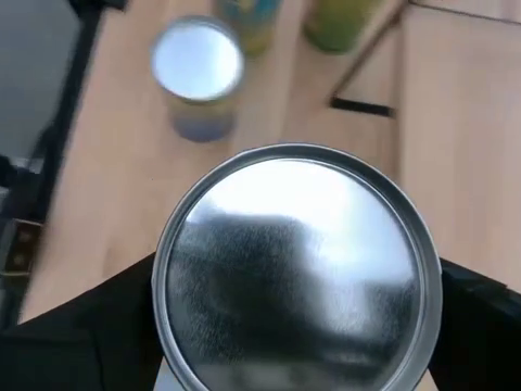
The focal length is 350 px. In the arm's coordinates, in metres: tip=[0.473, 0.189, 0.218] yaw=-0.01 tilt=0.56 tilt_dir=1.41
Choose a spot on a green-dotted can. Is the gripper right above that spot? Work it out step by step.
Green-dotted can: at (337, 21)
Spot straight below the gripper: (291, 257)
Offset right in the image ≈ 0.079 m
Offset up in the image ≈ 0.222 m
Image right, in the arm's axes = (cos(yaw), sin(yaw)) = (cos(-0.01), sin(-0.01)) = (1.000, -0.010)
Image up, in the arm's axes = (-sin(yaw), cos(yaw)) = (0.010, 1.000)
Move = offset right × image right + offset up × image up = 0.079 × (1.000, -0.010) + 0.222 × (0.010, 1.000) = (0.081, 0.221) m
Goal = tip + move = (0.473, 0.189) + (0.081, 0.221) = (0.554, 0.410) m
Distance to move = √(0.081² + 0.221²) = 0.235 m
Lined up (within 0.02 m)? 0.235 ≥ 0.02, so no
